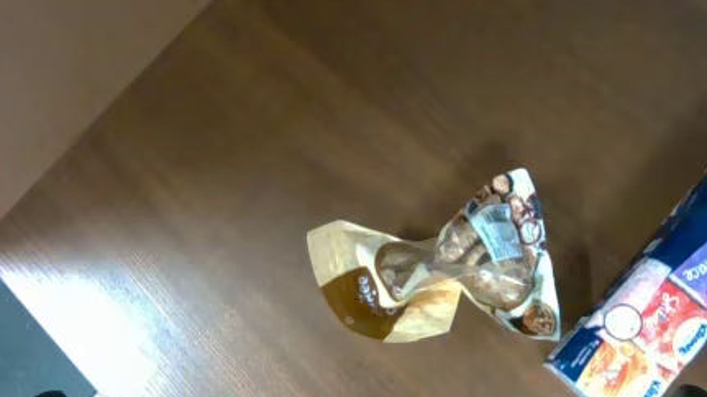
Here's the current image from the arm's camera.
- i need the depth for point (105, 50)
I need it in cm.
= 54
- Estimate how far from the lens point (245, 342) is. I need it in cm.
= 49
- What is the distance between the camera and point (629, 0)? I need it in cm.
= 51
- What's the distance from my viewpoint to point (489, 89)? I need it in cm.
= 51
- Estimate the camera's range to point (320, 240). I need it in cm.
= 43
- How far does point (128, 389) lie from the point of view of this shot? I need it in cm.
= 51
